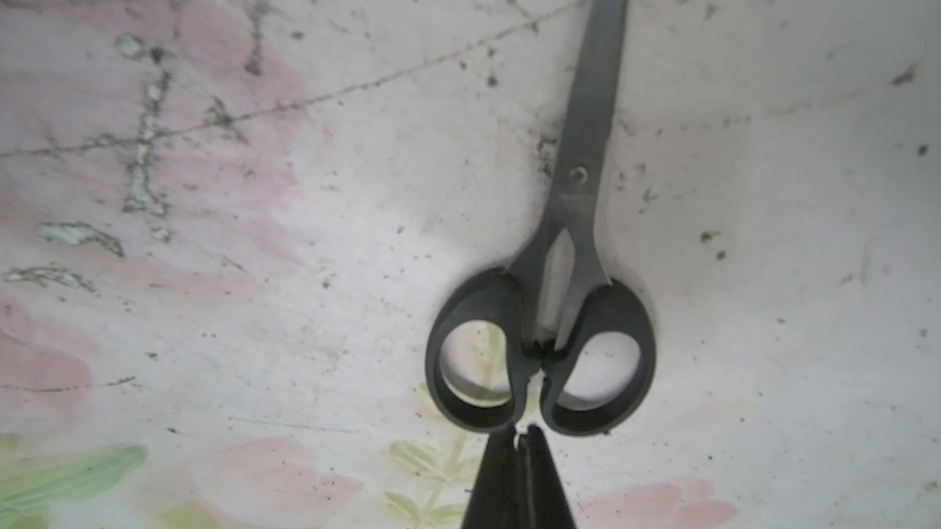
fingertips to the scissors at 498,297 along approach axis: 0.8 inches
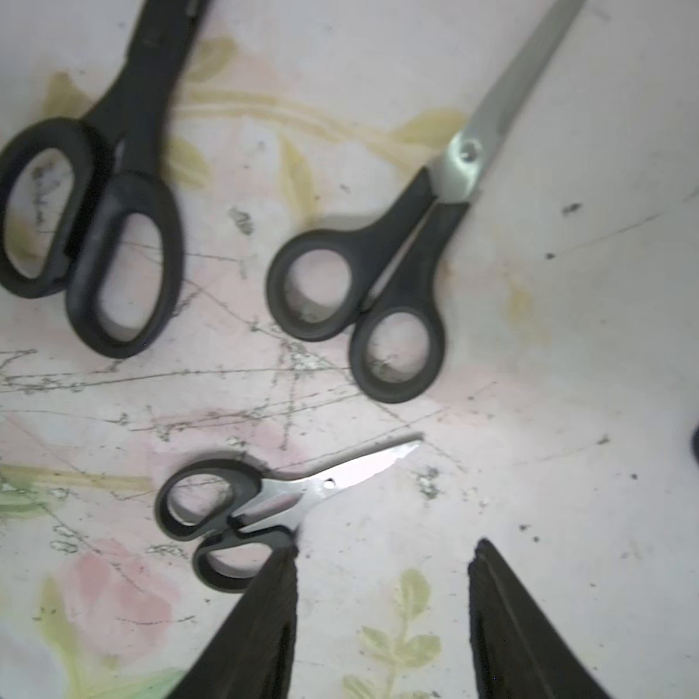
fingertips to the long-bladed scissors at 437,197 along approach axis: 2.3 inches
